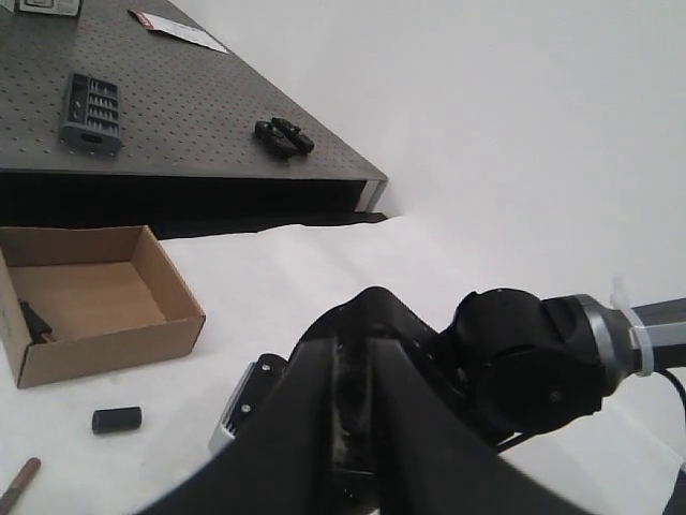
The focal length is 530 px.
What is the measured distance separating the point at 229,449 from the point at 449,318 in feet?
2.480

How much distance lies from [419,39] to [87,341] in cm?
80.2

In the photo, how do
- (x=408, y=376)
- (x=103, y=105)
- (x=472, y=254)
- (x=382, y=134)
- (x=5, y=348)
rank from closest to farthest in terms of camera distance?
(x=408, y=376), (x=5, y=348), (x=103, y=105), (x=472, y=254), (x=382, y=134)

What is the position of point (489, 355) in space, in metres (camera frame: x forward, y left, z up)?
(0.288, -0.079, -0.066)

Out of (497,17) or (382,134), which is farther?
(382,134)

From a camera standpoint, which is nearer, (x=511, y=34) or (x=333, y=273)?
(x=333, y=273)

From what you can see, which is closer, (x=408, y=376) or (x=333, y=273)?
(x=408, y=376)

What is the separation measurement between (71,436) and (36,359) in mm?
63

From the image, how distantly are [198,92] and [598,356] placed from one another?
0.899m

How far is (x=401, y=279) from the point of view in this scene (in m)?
0.841

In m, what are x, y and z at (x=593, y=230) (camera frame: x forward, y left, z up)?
(0.816, -0.382, 0.007)

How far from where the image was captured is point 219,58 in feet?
4.192

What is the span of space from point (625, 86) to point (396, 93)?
412mm

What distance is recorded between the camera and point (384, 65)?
1056 mm

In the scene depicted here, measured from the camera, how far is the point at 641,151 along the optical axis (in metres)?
0.765

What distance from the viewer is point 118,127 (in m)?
0.695

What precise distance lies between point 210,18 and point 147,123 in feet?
2.544

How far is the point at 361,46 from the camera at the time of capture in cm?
109.1

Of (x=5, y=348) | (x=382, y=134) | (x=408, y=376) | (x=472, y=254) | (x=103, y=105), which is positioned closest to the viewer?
(x=408, y=376)

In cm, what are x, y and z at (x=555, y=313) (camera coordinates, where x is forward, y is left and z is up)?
(30.8, -12.3, -4.6)

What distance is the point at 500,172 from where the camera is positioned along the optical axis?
91.1cm

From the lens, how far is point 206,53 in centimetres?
126.8

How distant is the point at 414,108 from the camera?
1.018 metres
